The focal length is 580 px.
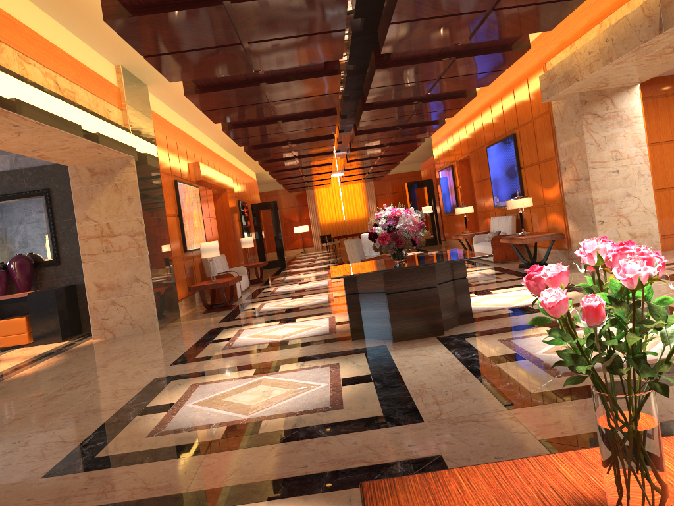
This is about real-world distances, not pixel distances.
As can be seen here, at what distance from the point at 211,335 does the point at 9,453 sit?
13.1 feet

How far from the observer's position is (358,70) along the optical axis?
11.4 metres

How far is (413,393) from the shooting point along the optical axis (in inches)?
160

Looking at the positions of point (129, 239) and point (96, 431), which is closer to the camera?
point (96, 431)

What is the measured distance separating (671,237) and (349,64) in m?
6.46

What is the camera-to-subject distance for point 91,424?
443 centimetres

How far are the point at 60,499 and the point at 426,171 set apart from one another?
23687 millimetres

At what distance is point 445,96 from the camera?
1093cm

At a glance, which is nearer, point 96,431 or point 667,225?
point 96,431

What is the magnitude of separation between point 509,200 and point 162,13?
277 inches

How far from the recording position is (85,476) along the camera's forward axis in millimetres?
3379

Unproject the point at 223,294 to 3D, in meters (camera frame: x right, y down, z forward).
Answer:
(-2.02, 1.16, 10.36)

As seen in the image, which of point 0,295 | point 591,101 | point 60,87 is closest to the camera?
point 60,87

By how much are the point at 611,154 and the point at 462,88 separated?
2677 millimetres

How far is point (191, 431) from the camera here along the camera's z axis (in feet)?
12.9

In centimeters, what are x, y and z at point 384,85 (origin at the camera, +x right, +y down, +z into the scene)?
(74, -223, 901)

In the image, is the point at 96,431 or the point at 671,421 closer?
the point at 671,421

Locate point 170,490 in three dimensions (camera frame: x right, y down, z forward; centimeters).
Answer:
(-86, 134, 301)

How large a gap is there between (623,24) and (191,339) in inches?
259

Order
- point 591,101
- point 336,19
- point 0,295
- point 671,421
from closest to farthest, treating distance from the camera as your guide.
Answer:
point 671,421 < point 336,19 < point 591,101 < point 0,295

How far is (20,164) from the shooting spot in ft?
33.2

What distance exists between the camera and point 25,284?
981 centimetres

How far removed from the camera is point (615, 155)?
351 inches
